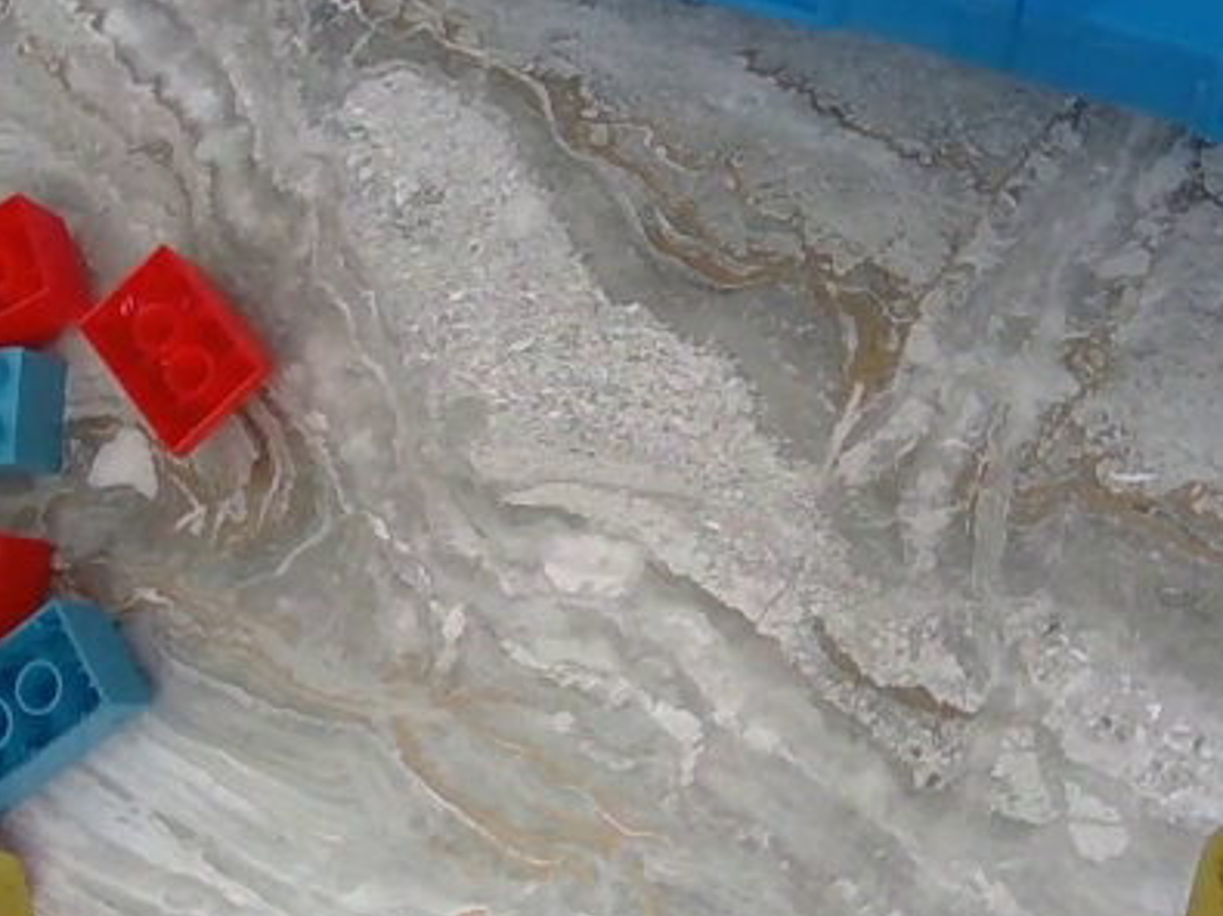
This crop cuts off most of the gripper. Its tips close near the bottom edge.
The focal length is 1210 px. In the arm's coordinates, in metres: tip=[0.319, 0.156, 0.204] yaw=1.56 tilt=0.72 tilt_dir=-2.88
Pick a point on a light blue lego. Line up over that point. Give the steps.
Light blue lego: pixel (32, 704)
Where the gripper would land: (805, 797)
Offset right in the image ≈ -0.186 m
Offset up in the image ≈ 0.024 m
Image right, in the arm's axes = (cos(yaw), sin(yaw)) = (cos(1.56), sin(1.56)) = (0.011, 1.000)
Image up, in the arm's axes = (-sin(yaw), cos(yaw)) = (-1.000, 0.011)
Move = offset right × image right + offset up × image up = -0.186 × (0.011, 1.000) + 0.024 × (-1.000, 0.011) = (-0.026, -0.186) m
New position = tip + move = (0.319, 0.156) + (-0.026, -0.186) = (0.293, -0.030) m
Length of the move = √((-0.026)² + (-0.186)²) = 0.188 m
Lined up to begin with (within 0.02 m)? 0.188 ≥ 0.02, so no
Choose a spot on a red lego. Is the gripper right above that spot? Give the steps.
Red lego: pixel (171, 338)
Where the gripper would land: (805, 797)
Offset right in the image ≈ -0.151 m
Offset up in the image ≈ 0.114 m
Image right, in the arm's axes = (cos(yaw), sin(yaw)) = (cos(1.56), sin(1.56)) = (0.011, 1.000)
Image up, in the arm's axes = (-sin(yaw), cos(yaw)) = (-1.000, 0.011)
Move = offset right × image right + offset up × image up = -0.151 × (0.011, 1.000) + 0.114 × (-1.000, 0.011) = (-0.116, -0.150) m
New position = tip + move = (0.319, 0.156) + (-0.116, -0.150) = (0.203, 0.006) m
Length of the move = √((-0.116)² + (-0.150)²) = 0.190 m
Lined up (within 0.02 m)? 0.190 ≥ 0.02, so no
